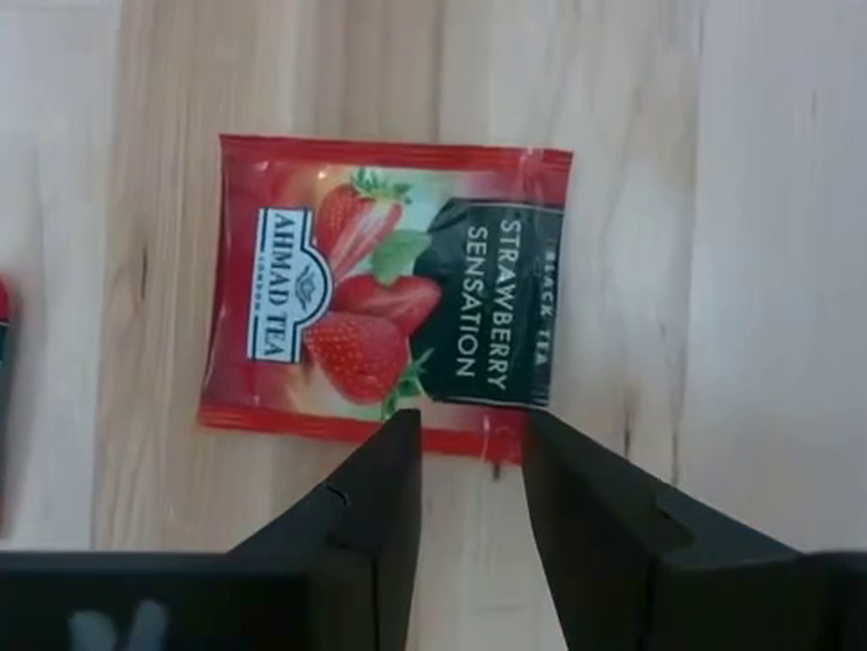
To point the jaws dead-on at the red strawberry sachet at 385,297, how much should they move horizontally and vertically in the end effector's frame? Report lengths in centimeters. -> 1.7 cm to the left, 1.8 cm up
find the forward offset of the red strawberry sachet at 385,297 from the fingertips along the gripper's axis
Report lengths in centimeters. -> 2.4 cm
